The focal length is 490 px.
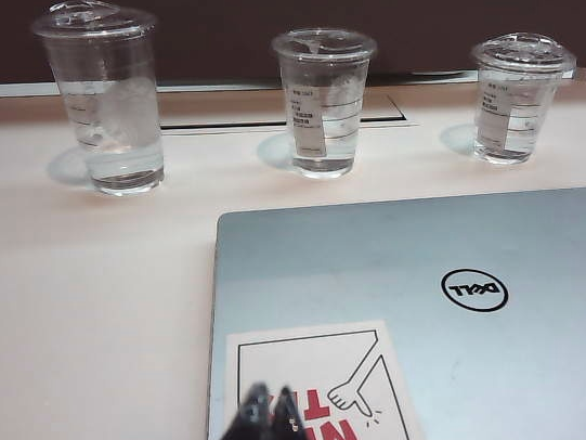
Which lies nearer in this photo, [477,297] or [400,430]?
[400,430]

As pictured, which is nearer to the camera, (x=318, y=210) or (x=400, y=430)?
(x=400, y=430)

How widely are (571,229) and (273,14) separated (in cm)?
46.4

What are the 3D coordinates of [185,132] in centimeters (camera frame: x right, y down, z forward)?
(-12.6, -10.3, 58.4)

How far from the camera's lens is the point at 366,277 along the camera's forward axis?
32.9cm

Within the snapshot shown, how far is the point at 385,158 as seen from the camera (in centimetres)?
51.8

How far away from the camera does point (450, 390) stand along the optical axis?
9.96 inches

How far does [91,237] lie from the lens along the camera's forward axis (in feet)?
1.327

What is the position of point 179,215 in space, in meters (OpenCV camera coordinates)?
(-0.098, -0.004, 0.431)

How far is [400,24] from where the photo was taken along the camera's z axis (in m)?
0.669

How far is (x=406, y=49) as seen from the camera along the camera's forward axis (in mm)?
690

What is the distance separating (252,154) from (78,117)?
6.90 inches

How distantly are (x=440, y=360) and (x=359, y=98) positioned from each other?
0.258 m

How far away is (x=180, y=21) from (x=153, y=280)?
41.9 centimetres

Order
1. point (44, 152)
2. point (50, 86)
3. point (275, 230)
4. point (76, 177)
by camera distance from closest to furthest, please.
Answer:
point (275, 230) < point (76, 177) < point (44, 152) < point (50, 86)

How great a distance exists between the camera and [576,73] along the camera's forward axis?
0.736 metres

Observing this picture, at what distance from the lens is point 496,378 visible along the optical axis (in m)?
0.258

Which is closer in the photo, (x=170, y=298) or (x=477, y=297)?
(x=477, y=297)

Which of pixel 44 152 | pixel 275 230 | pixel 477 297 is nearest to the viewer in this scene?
pixel 477 297

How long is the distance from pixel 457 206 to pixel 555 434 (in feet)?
0.662

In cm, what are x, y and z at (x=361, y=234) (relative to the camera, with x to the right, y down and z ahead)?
(5.2, 1.1, 37.0)

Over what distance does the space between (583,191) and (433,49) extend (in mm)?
363

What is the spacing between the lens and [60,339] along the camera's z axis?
31.3 centimetres
